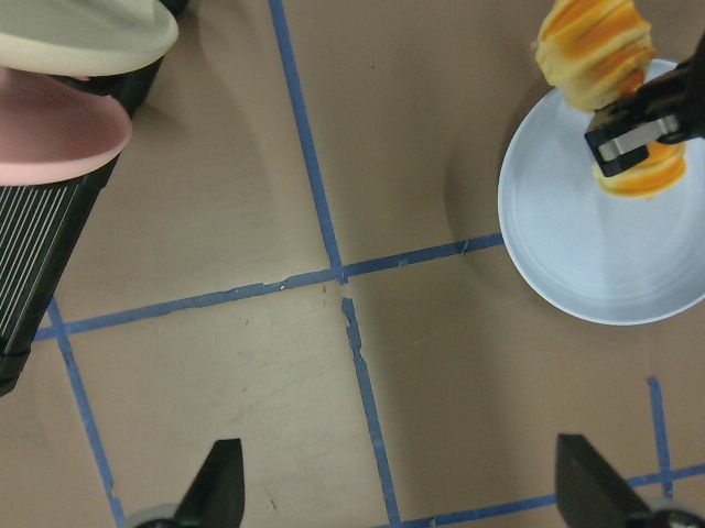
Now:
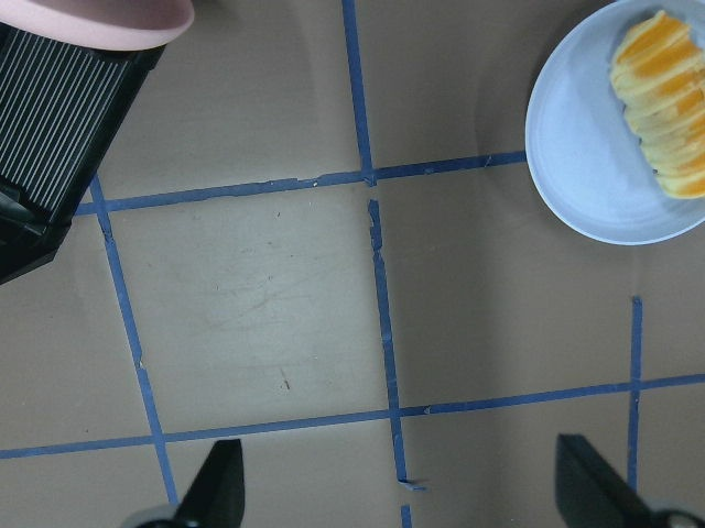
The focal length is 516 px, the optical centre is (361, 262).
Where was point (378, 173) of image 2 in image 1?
[348, 270]
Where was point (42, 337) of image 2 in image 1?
[7, 472]
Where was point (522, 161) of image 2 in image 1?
[500, 244]
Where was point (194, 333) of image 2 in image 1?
[168, 456]
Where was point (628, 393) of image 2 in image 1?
[659, 485]
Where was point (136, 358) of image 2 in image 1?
[107, 487]
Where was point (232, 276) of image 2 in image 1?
[204, 392]
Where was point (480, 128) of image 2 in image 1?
[452, 213]
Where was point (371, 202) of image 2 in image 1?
[345, 301]
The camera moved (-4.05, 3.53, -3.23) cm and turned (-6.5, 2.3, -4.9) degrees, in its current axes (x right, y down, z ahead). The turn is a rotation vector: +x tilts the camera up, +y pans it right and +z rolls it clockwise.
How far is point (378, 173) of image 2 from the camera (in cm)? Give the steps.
In image 1: (348, 270)
Lens distortion: small
Without the rotation = (348, 270) rotated by (6.5, -2.3, 4.9) degrees = (329, 209)
Parallax in x = 329 - 378 = -49 px
Pixels from centre = 329 - 361 = -32 px
Depth = (focal length * move right - pixels from centre * move ahead) / parallax = (516 * (-4.05) - (-32) * (-3.23)) / (-49) = (-2089.8 - 103.36) / (-49) = -2193.16 / (-49) = 44.8 cm
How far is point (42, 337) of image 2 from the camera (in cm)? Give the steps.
In image 1: (7, 472)
Lens distortion: small
Without the rotation = (7, 472) rotated by (6.5, -2.3, 4.9) degrees = (-25, 380)
Parallax in x = -25 - 42 = -67 px
Pixels from centre = -25 - 361 = -386 px
Depth = (focal length * move right - pixels from centre * move ahead) / parallax = (516 * (-4.05) - (-386) * (-3.23)) / (-67) = (-2089.8 - 1246.78) / (-67) = -3336.58 / (-67) = 49.8 cm
